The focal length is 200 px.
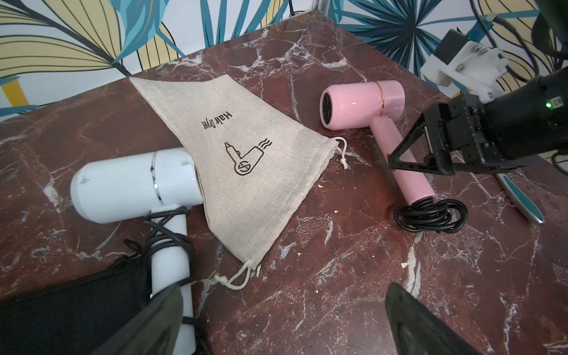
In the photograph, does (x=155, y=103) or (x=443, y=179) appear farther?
(x=443, y=179)

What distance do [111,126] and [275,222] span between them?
29.2 cm

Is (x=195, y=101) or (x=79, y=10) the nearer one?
(x=195, y=101)

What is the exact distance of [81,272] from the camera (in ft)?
0.731

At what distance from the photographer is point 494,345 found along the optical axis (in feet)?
0.742

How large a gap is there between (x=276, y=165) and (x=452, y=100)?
0.702 ft

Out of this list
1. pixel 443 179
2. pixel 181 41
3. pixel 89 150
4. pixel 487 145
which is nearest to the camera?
pixel 487 145

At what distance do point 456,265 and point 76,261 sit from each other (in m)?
0.454

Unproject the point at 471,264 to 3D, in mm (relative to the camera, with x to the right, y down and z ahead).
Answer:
(243, 106, 266)

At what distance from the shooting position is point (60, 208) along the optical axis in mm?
252

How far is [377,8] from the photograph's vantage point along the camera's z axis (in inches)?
19.97

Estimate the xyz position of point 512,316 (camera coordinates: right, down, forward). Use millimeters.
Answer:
(269, 153, 241)

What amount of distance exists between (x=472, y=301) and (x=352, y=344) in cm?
15.8

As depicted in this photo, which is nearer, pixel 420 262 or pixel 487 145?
pixel 487 145

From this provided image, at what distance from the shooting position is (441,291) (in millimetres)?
247

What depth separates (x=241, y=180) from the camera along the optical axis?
0.291 metres

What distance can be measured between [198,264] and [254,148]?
6.58 inches

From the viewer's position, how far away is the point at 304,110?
1.219 ft

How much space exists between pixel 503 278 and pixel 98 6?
67.4 centimetres

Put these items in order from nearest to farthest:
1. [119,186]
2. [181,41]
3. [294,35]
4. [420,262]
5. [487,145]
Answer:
[487,145] → [119,186] → [420,262] → [181,41] → [294,35]

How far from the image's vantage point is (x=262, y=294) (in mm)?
229

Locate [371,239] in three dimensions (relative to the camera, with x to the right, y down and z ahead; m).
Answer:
(0.115, 0.076, 0.270)

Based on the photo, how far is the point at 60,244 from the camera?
23.3 cm
